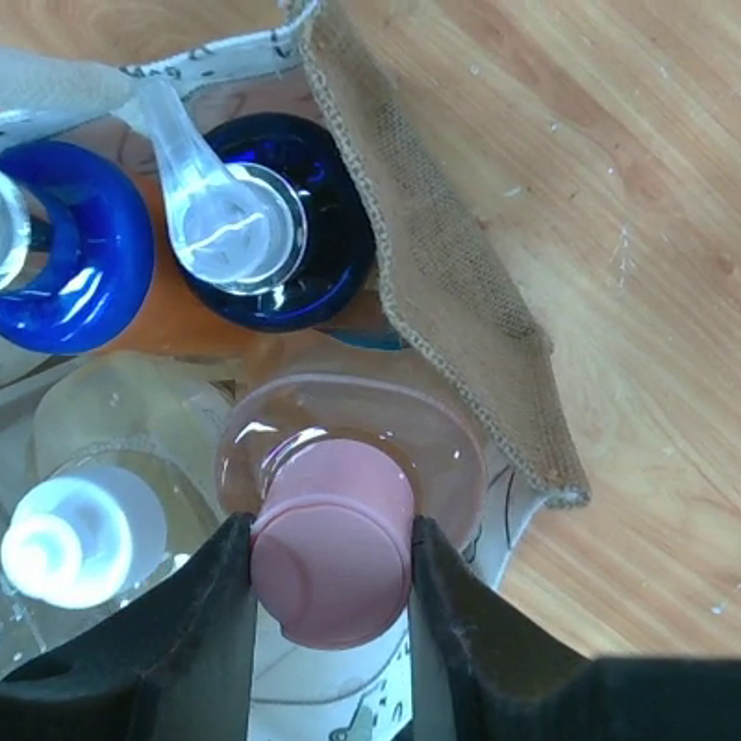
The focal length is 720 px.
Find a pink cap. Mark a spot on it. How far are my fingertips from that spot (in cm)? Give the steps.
Where the fingertips would meet: at (335, 535), depth ≈ 14.9 cm
Pink cap: at (332, 528), depth ≈ 12.2 cm
Ahead = object depth - fingertip depth = 12.2 - 14.9 = -2.7 cm
Right of the fingertips ≈ 0.1 cm
Down from the fingertips ≈ -0.5 cm
Total distance = sqrt(ahead^2 + right^2 + down^2) = sqrt((-2.7)^2 + 0.1^2 + (-0.5)^2) = 2.7 cm
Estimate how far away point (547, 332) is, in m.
0.318
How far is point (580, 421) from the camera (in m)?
0.330
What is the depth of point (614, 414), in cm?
32.7
